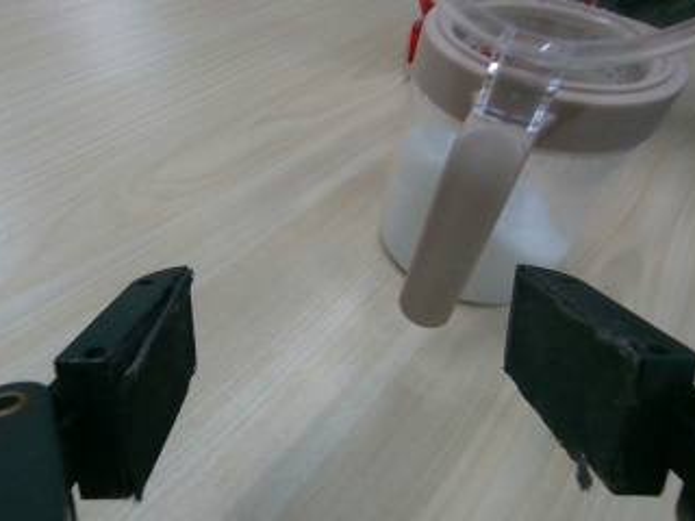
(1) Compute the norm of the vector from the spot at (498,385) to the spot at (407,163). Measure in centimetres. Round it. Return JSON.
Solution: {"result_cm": 9}
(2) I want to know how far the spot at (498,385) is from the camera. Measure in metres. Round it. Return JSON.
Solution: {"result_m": 0.18}
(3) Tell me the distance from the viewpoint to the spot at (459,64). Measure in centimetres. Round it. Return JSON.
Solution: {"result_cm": 14}
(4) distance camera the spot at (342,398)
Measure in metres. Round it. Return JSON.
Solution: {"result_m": 0.17}
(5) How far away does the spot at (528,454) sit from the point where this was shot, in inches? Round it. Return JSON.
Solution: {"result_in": 6}
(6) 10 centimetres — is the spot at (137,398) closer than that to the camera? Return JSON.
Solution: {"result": true}
